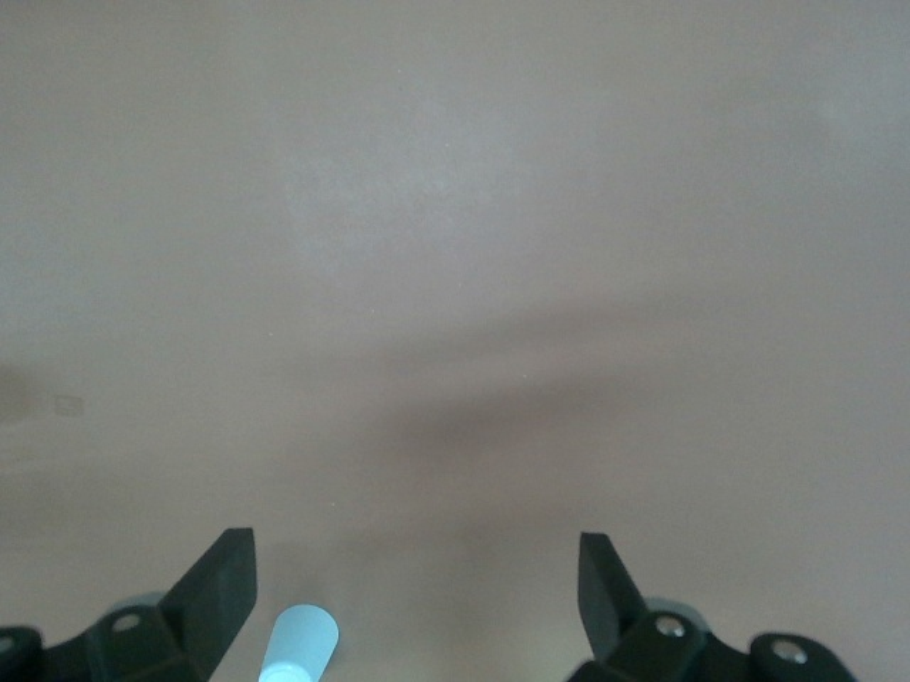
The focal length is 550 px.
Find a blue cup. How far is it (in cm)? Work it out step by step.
Location: (299, 641)
Opposite edges: (270, 637), (330, 657)
Span in the image = √((330 - 270)² + (657 - 637)²) = 63 px
True span ≈ 7.0 cm
Distance = focal length × true span / span in the image = 550 × 7.0 / 63 = 61.1 cm
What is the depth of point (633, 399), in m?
0.59
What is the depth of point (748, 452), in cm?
60.1
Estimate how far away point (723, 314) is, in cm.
57.4
